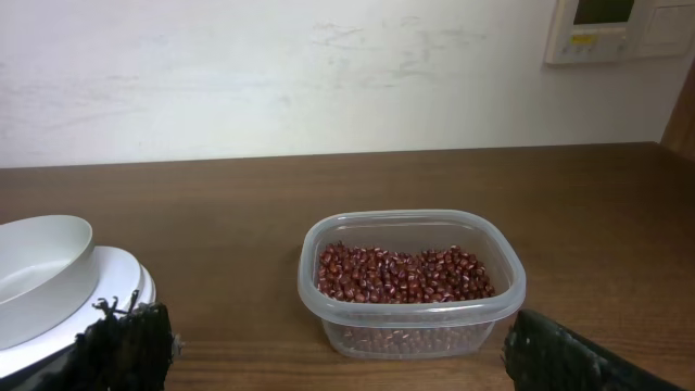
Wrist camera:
Tell me the sideways distance I'd have to cover to line up with the white bowl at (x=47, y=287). Give it in inches. Roughly is fine. -> Left by 8 in.
How far must the jaws travel forward to reach the level of the white bowl (inches)? Roughly is fine. -> 5 in.
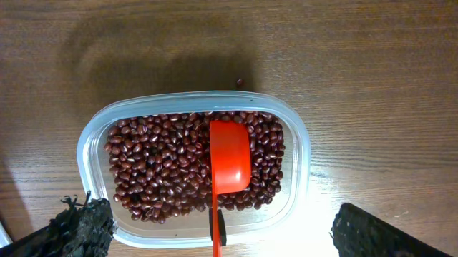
How far must the jaws travel forward to reach the level of the scoop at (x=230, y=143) (inches)? Roughly is fine. -> 3 in.
